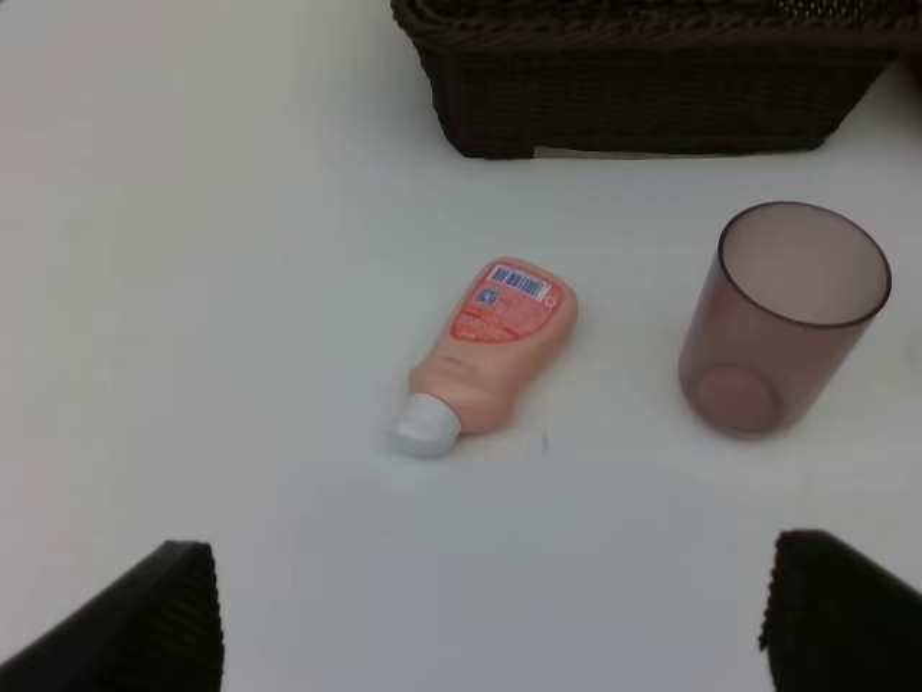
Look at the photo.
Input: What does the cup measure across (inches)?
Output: 2.7 inches
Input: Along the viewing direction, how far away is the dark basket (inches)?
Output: 18.6 inches
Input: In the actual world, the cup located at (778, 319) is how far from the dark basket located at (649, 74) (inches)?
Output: 7.4 inches
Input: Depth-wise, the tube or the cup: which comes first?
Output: The cup
